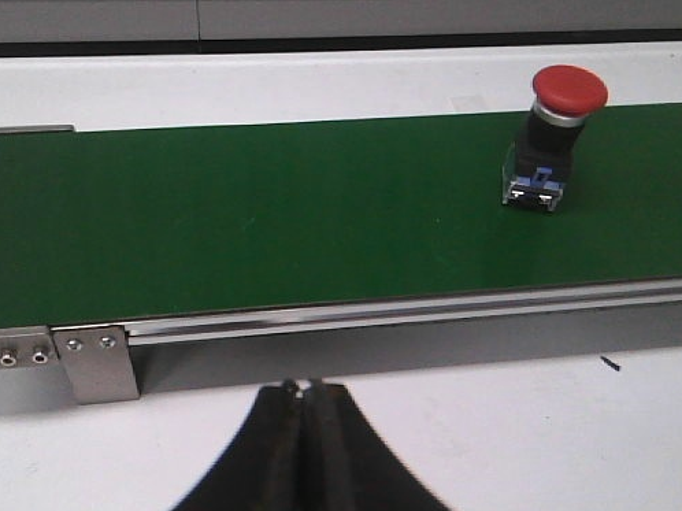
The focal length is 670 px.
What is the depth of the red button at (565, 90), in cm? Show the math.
Actual size ≈ 3.7 cm
Edges: (534, 90), (607, 90)
Size in the image = 607 - 534 = 73 px
Depth = focal length · actual size / size in the image = 670 · 3.7 / 73 = 34.0 cm
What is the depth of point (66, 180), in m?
0.394
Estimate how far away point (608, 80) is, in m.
0.620
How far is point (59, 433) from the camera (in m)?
0.366
